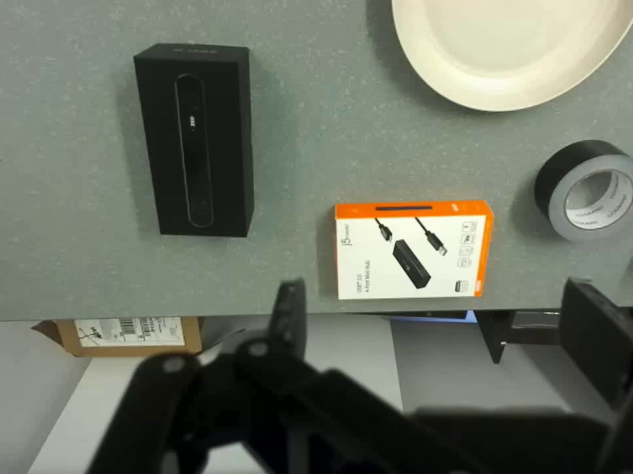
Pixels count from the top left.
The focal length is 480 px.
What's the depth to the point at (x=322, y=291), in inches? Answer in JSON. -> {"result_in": 28.0}
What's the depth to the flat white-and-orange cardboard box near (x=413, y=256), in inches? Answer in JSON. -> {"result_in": 24.3}
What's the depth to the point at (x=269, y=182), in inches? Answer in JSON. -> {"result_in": 24.5}
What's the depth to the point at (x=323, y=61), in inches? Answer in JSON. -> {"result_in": 21.4}
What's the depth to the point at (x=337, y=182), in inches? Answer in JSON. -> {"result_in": 24.4}
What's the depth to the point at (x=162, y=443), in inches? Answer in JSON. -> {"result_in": 3.4}
